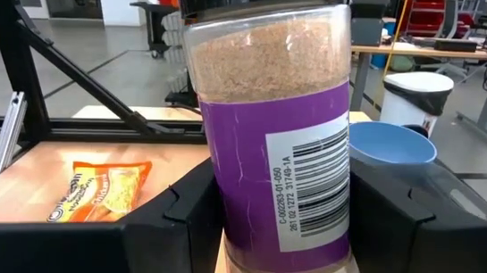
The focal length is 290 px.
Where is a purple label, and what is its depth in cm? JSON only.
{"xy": [278, 139], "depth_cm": 6.9}
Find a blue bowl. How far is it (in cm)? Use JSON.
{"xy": [387, 144], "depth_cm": 53.5}
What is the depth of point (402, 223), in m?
0.062
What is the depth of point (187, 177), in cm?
8.2
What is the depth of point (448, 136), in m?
2.514
